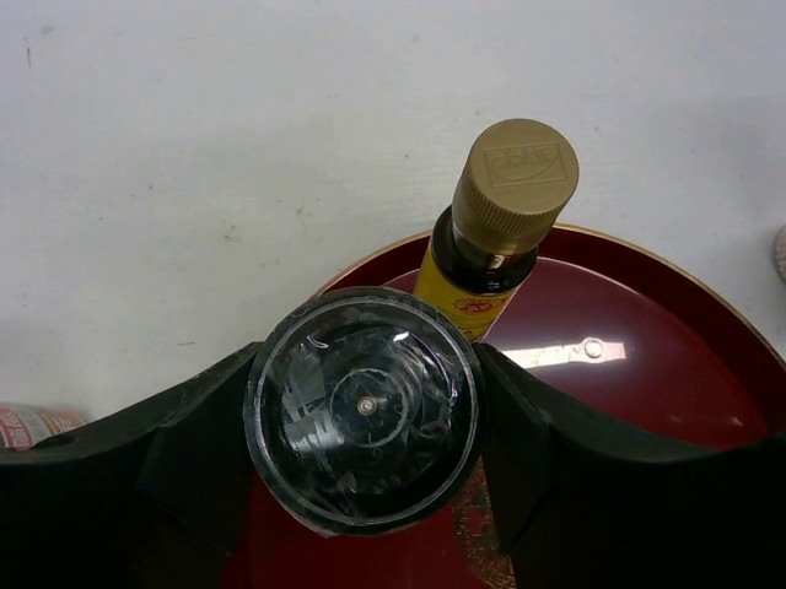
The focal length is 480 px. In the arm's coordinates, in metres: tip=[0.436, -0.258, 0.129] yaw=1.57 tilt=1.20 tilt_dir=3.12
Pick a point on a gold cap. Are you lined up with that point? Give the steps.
Gold cap: pixel (498, 221)
Where the gripper would land, going straight down: (368, 354)
Error right in the image ≈ 0.032 m
Error up in the image ≈ 0.026 m
Image right, in the arm's axes = (cos(yaw), sin(yaw)) = (cos(1.57), sin(1.57)) = (0.001, 1.000)
Image up, in the arm's axes = (-sin(yaw), cos(yaw)) = (-1.000, 0.001)
Move = error right · image right + error up · image up = 0.032 · (0.001, 1.000) + 0.026 · (-1.000, 0.001) = (-0.026, 0.032) m
Goal = tip + move = (0.436, -0.258) + (-0.026, 0.032) = (0.410, -0.226) m
Distance to move = √((-0.026)² + 0.032²) = 0.041 m
Lined up (within 0.02 m)? 0.041 ≥ 0.02, so no
